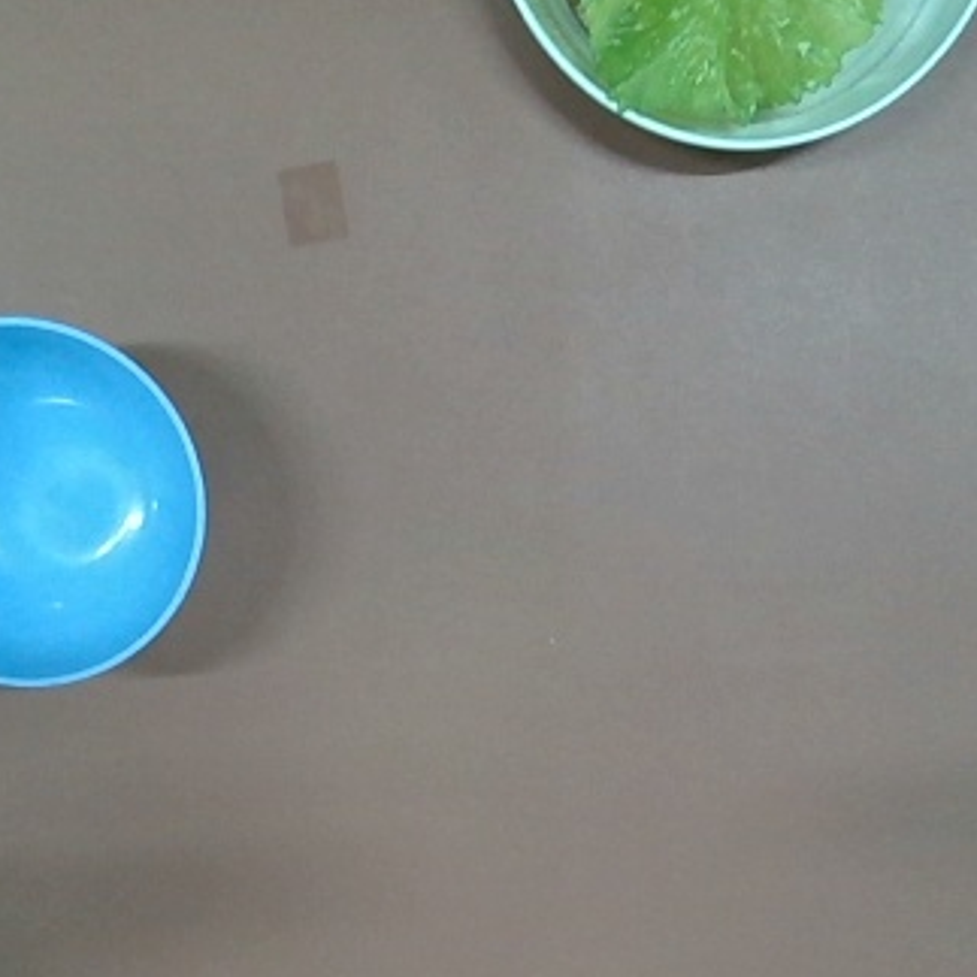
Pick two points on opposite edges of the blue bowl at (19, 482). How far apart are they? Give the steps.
Real size ≈ 13.4 cm
Edge pixels: (19, 319), (19, 685)
Apparent size = 685 − 319 = 366 px
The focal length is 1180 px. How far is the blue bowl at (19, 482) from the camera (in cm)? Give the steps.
Distance = focal length × real size / apparent size = 1180 × 13.4 / 366 = 43.2 cm
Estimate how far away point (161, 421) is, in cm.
43.8
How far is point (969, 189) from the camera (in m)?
0.471
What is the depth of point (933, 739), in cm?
51.0
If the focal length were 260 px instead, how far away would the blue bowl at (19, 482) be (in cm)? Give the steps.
Distance = focal length × real size / apparent size = 260 × 13.4 / 366 = 9.5 cm
